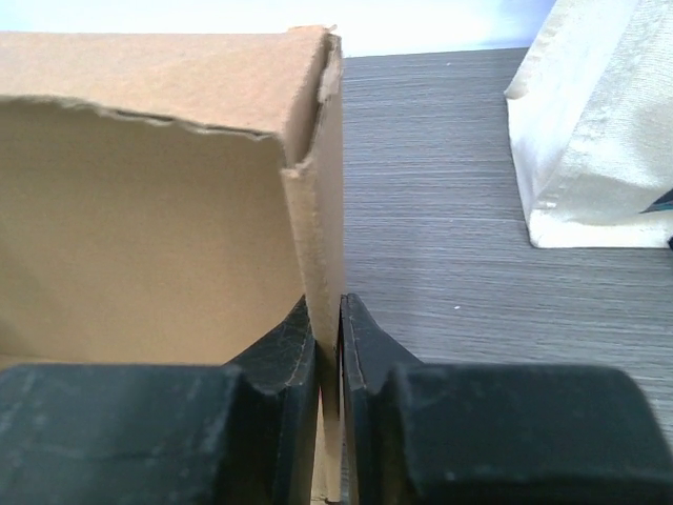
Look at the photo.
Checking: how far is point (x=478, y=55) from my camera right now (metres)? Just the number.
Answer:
0.374
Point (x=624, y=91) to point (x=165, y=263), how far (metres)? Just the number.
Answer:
0.211
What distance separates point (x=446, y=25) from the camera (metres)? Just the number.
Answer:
0.404
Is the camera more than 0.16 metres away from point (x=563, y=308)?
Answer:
yes
